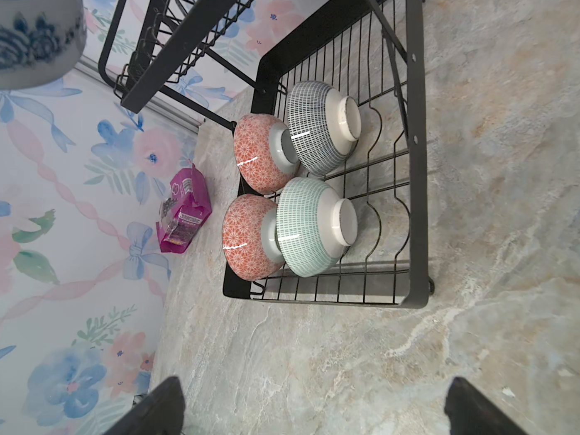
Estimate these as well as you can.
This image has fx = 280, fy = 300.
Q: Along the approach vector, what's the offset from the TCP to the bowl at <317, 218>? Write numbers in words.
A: eight inches
